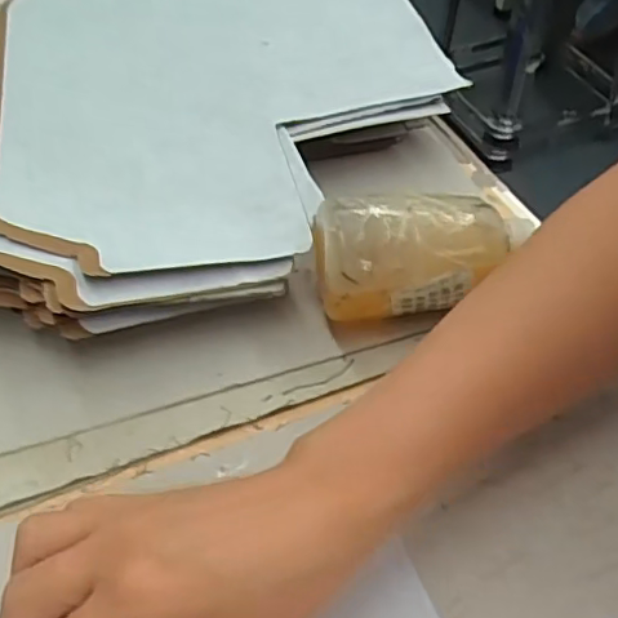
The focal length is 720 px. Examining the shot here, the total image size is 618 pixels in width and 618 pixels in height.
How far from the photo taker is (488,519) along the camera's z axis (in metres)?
0.330

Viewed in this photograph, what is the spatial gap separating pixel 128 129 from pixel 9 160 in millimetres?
75

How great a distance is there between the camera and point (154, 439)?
36.2 centimetres

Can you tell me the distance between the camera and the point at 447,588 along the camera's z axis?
310 mm

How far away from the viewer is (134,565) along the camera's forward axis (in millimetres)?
247

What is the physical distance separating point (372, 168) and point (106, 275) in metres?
0.205

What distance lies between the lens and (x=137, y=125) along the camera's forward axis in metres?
0.461

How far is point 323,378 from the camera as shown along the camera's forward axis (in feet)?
1.252

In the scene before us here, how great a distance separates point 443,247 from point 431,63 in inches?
7.15

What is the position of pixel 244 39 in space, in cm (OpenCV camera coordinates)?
(-4.6, -19.0, 51.3)

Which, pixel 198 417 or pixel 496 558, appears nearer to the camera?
pixel 496 558

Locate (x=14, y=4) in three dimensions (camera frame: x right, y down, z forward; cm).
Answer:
(-23.8, -24.6, 58.2)

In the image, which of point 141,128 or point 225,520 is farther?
point 141,128

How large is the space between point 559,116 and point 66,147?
4.411ft

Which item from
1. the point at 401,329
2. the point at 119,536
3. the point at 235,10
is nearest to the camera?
the point at 119,536

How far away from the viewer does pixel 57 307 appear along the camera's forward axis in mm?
366

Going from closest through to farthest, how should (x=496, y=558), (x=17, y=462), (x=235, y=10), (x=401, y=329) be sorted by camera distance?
(x=496, y=558) < (x=17, y=462) < (x=401, y=329) < (x=235, y=10)

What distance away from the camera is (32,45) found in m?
0.531

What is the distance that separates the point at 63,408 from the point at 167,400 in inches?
2.14

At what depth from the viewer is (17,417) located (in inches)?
14.66

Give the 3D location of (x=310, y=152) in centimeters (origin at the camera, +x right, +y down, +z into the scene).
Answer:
(0.1, -10.6, 49.6)

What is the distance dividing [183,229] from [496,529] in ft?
0.745

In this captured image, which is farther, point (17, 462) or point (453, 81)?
point (453, 81)
